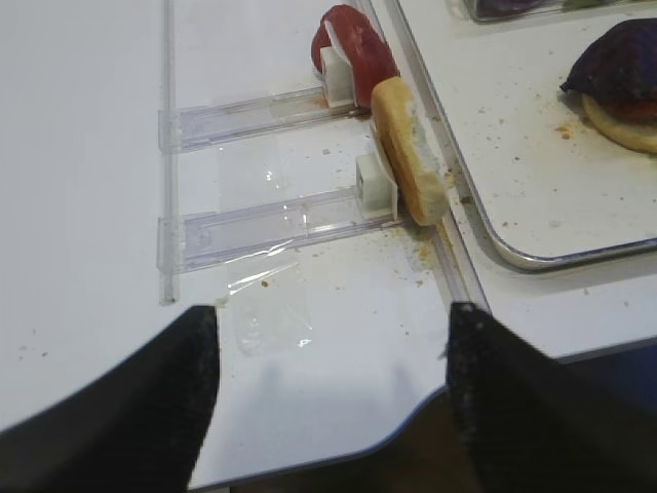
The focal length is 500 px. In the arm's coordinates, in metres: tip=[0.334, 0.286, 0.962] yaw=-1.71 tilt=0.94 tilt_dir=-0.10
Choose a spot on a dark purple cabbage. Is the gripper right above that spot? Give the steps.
Dark purple cabbage: pixel (614, 71)
Going straight down, the gripper lands at: (349, 448)
Offset right in the image ≈ 0.175 m
Offset up in the image ≈ 0.209 m
Image right, in the arm's axes = (cos(yaw), sin(yaw)) = (cos(-1.71), sin(-1.71)) = (-0.139, -0.990)
Image up, in the arm's axes = (-sin(yaw), cos(yaw)) = (0.990, -0.139)
Move = offset right × image right + offset up × image up = 0.175 × (-0.139, -0.990) + 0.209 × (0.990, -0.139) = (0.183, -0.202) m
Target = tip + move = (0.334, 0.286) + (0.183, -0.202) = (0.517, 0.084) m
Length of the move = √(0.183² + (-0.202)²) = 0.273 m
Lined up (within 0.02 m)? 0.273 ≥ 0.02, so no
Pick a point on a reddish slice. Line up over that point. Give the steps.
Reddish slice: pixel (368, 53)
Going straight down, the gripper lands at: (349, 448)
Offset right in the image ≈ 0.021 m
Offset up in the image ≈ 0.236 m
Image right, in the arm's axes = (cos(yaw), sin(yaw)) = (cos(-1.71), sin(-1.71)) = (-0.139, -0.990)
Image up, in the arm's axes = (-sin(yaw), cos(yaw)) = (0.990, -0.139)
Move = offset right × image right + offset up × image up = 0.021 × (-0.139, -0.990) + 0.236 × (0.990, -0.139) = (0.231, -0.054) m
Target = tip + move = (0.334, 0.286) + (0.231, -0.054) = (0.565, 0.232) m
Length of the move = √(0.231² + (-0.054)²) = 0.237 m
Lined up before the move (within 0.02 m)? 0.237 ≥ 0.02, so no
